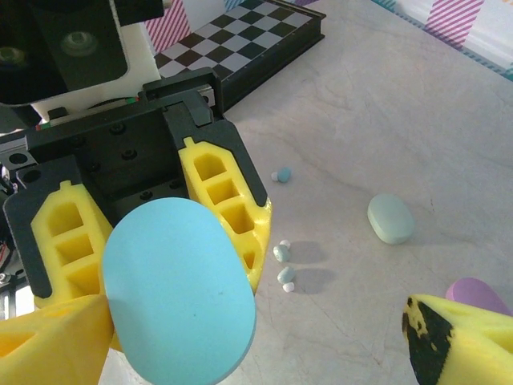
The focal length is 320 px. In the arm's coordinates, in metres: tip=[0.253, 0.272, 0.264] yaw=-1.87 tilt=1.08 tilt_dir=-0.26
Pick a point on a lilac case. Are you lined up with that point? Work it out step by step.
Lilac case: at (473, 293)
Where the gripper would land if it went straight down: (257, 312)
Offset right in the image ≈ 0.191 m
Offset up in the image ≈ 0.070 m
Image right, in the arm's axes = (cos(yaw), sin(yaw)) = (cos(-1.87), sin(-1.87)) = (-0.295, -0.956)
Image up, in the arm's axes = (-sin(yaw), cos(yaw)) = (0.956, -0.295)
Move = offset right × image right + offset up × image up = 0.191 × (-0.295, -0.956) + 0.070 × (0.956, -0.295) = (0.011, -0.203) m
Target = tip + move = (0.253, 0.272) + (0.011, -0.203) = (0.264, 0.069) m
Length of the move = √(0.011² + (-0.203)²) = 0.203 m
Lined up (within 0.02 m)? 0.203 ≥ 0.02, so no
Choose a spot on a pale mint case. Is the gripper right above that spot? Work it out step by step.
Pale mint case: at (390, 218)
Where the gripper would land if it went straight down: (257, 312)
Offset right in the image ≈ 0.135 m
Offset up in the image ≈ 0.157 m
Image right, in the arm's axes = (cos(yaw), sin(yaw)) = (cos(-1.87), sin(-1.87)) = (-0.295, -0.956)
Image up, in the arm's axes = (-sin(yaw), cos(yaw)) = (0.956, -0.295)
Move = offset right × image right + offset up × image up = 0.135 × (-0.295, -0.956) + 0.157 × (0.956, -0.295) = (0.110, -0.175) m
Target = tip + move = (0.253, 0.272) + (0.110, -0.175) = (0.363, 0.097) m
Length of the move = √(0.110² + (-0.175)²) = 0.207 m
Lined up (within 0.02 m)? 0.207 ≥ 0.02, so no
